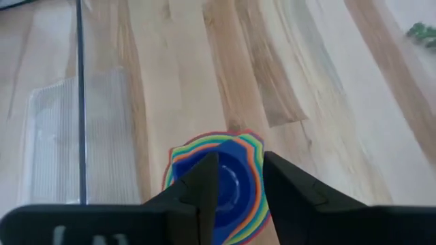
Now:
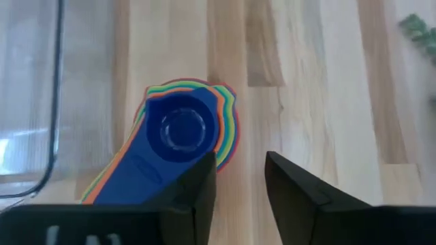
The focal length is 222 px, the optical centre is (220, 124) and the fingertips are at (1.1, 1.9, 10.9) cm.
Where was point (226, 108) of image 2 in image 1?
[257, 156]
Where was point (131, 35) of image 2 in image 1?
[146, 100]
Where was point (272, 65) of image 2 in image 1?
[290, 101]
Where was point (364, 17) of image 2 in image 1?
[368, 37]
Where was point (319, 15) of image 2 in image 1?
[322, 44]
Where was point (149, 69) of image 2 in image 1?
[168, 131]
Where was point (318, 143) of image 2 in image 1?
[361, 173]
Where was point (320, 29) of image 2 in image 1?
[328, 57]
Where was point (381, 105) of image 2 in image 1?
[417, 117]
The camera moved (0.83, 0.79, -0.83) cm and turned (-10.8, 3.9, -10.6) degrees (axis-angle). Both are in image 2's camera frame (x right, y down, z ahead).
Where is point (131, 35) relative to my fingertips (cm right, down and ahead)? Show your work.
Match in image 1: (146, 100)
Lens distortion: small
Without the rotation = (146, 100) rotated by (10.8, -3.9, 10.6) degrees = (135, 39)
Parallax in x = 135 − 131 = 4 px, too small to triangulate
Depth by eye ≈ 25.2 cm
Right of the camera ≈ -10.3 cm
Down from the camera ≈ -10.3 cm
Offset = (right, down, depth) − fingertips = (-10.3, -10.3, 25.2) − (1.1, 1.9, 10.9) = (-11.4, -12.2, 14.3) cm
Between the fingers? no
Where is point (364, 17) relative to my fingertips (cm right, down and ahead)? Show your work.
Match in image 1: (368, 37)
Lens distortion: small
Without the rotation = (368, 37) rotated by (10.8, -3.9, 10.6) degrees = (376, 20)
Parallax in x = 376 − 364 = 12 px
Pixels from centre = 376 − 220 = 156 px
Depth = (focal length × move right − pixels from centre × move ahead) / parallax = (222 × 0.83 − 156 × (-0.83)) / 12 = (184.26 − (-129.48)) / 12 = 313.74 / 12 = 26.1 cm
Right of the camera ≈ 17.2 cm
Down from the camera ≈ -12.8 cm
Offset = (right, down, depth) − fingertips = (17.2, -12.8, 26.1) − (1.1, 1.9, 10.9) = (16.1, -14.7, 15.2) cm
Between the fingers? no
